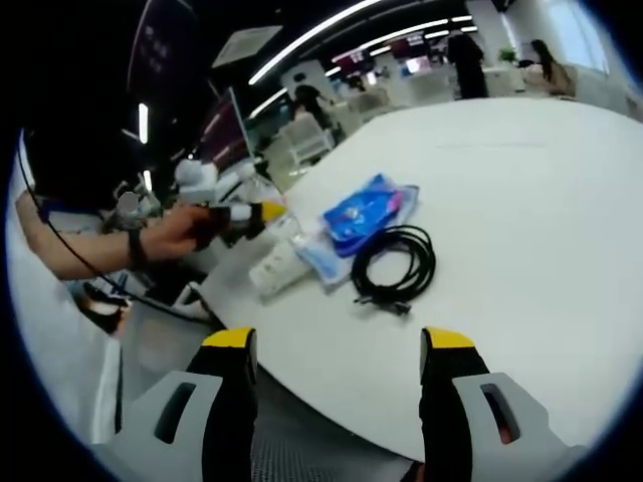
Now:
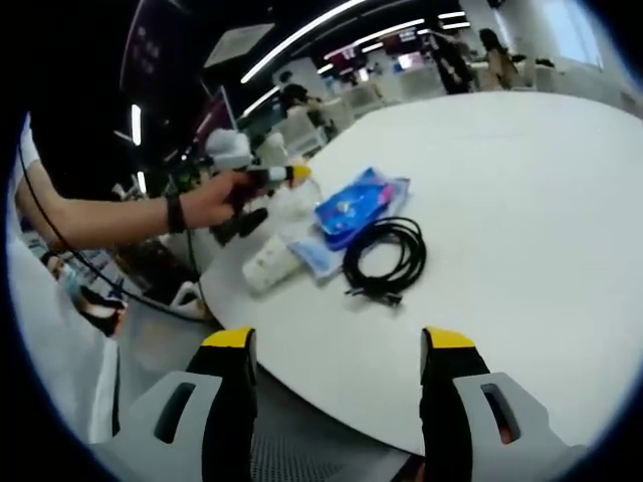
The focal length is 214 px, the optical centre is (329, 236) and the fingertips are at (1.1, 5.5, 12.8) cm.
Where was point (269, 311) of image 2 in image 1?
[275, 316]
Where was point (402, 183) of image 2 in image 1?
[411, 190]
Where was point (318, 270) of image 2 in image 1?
[326, 277]
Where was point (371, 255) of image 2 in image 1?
[379, 263]
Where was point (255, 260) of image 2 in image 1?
[262, 265]
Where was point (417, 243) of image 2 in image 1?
[427, 252]
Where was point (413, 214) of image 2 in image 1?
[422, 222]
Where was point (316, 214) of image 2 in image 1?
[325, 219]
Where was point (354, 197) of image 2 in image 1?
[362, 203]
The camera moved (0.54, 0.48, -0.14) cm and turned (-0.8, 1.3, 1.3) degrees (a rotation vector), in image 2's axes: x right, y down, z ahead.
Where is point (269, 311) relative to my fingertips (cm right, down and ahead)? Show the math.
Same point in image 1: (275, 316)
Lens distortion: small
Corrected for the turn = (275, 316) rotated by (0.8, -1.3, -1.3) degrees = (272, 314)
Parallax in x = 272 − 269 = 3 px, too small to triangulate
Depth ≈ 28.1 cm
Right of the camera ≈ -8.5 cm
Down from the camera ≈ 10.7 cm
Offset = (right, down, depth) − fingertips = (-8.5, 10.7, 28.1) − (1.1, 5.5, 12.8) = (-9.6, 5.2, 15.3) cm
Between the fingers? no
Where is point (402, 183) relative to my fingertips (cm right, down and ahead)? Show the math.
Same point in image 1: (411, 190)
Lens distortion: small
Corrected for the turn = (411, 190) rotated by (0.8, -1.3, -1.3) degrees = (405, 185)
Parallax in x = 405 − 402 = 3 px, too small to triangulate
Depth ≈ 32.1 cm
Right of the camera ≈ 11.6 cm
Down from the camera ≈ -8.5 cm
Offset = (right, down, depth) − fingertips = (11.6, -8.5, 32.1) − (1.1, 5.5, 12.8) = (10.5, -14.0, 19.3) cm
Between the fingers? no
